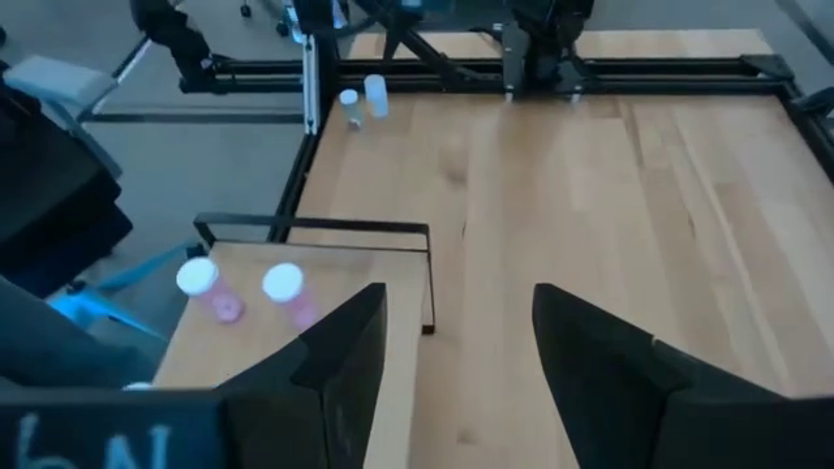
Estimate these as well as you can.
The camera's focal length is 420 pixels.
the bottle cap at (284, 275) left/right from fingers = Left: 10.1 centimetres
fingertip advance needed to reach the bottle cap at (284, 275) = 16.3 centimetres
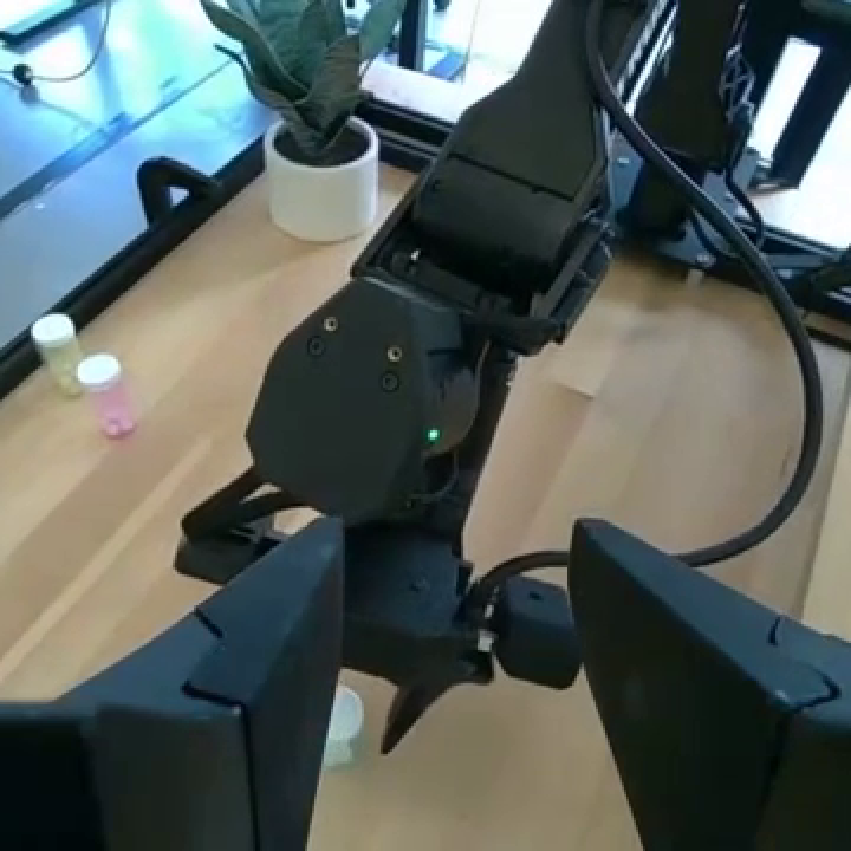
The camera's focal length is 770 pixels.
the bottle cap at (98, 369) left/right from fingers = Left: 20.1 centimetres
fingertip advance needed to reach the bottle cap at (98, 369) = 39.2 centimetres
